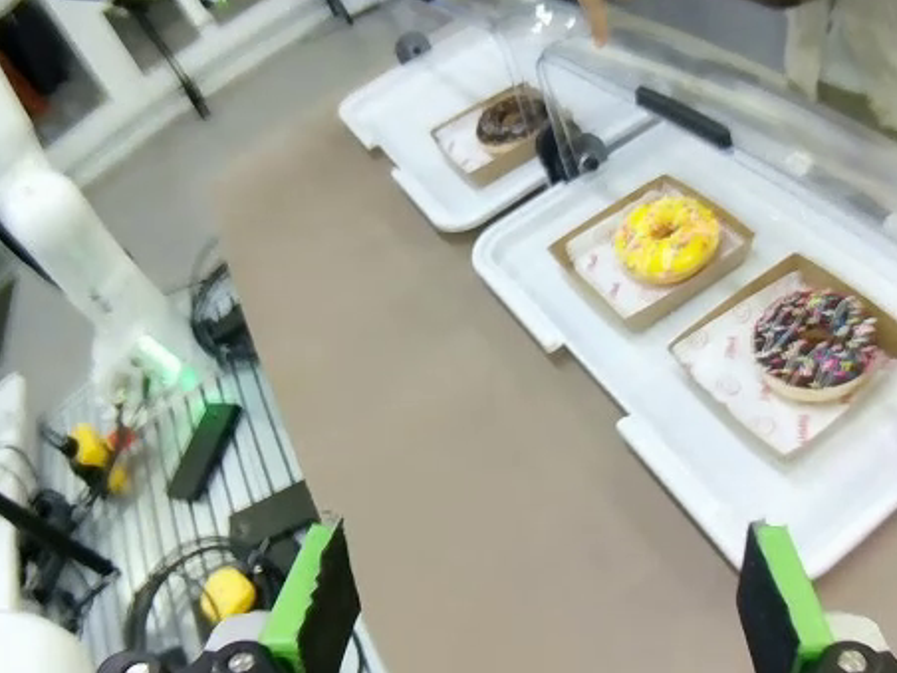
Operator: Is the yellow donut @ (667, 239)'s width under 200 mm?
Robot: yes
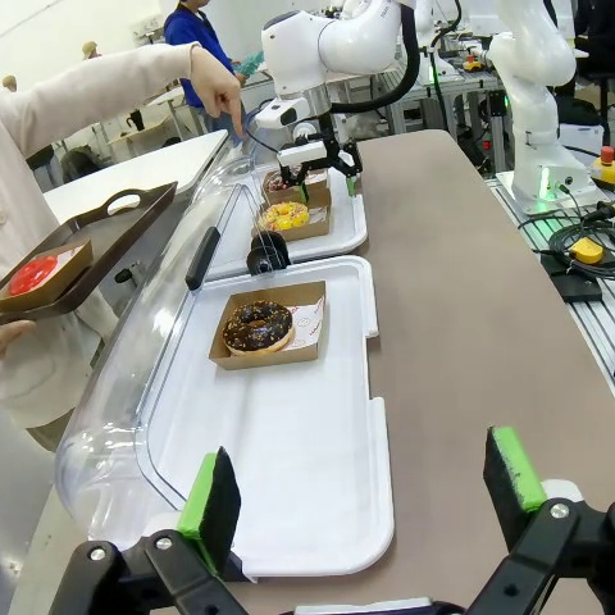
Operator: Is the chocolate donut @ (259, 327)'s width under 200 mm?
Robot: yes
